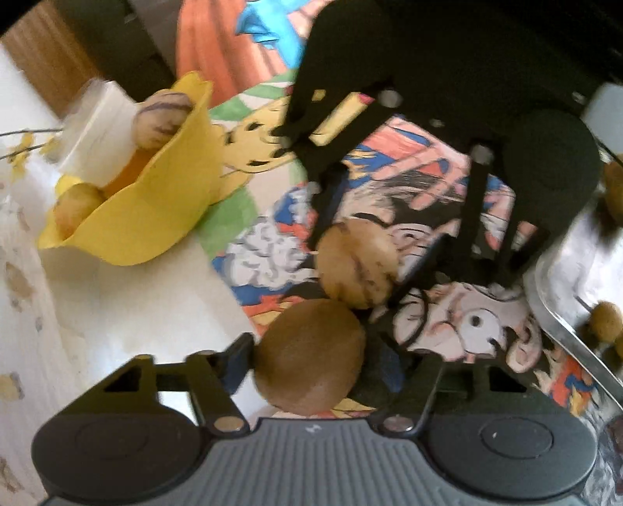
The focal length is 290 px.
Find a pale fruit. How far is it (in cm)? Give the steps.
Position in the image: (358, 268)
Edge pixels: (317, 243), (395, 280)
Apparent size = sqrt((395 - 317)^2 + (280 - 243)^2) = 86 px
Actual size ≈ 4.6 cm
Depth = focal length * actual size / apparent size = 290 * 4.6 / 86 = 15.5 cm
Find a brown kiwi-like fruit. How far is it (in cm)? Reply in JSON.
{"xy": [311, 358], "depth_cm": 12.6}
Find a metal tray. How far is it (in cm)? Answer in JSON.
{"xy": [553, 280], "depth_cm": 14.1}
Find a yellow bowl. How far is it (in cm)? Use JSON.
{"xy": [155, 218], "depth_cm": 19.4}
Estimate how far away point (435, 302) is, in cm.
16.3
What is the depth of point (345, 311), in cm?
14.7
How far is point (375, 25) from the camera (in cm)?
7.4
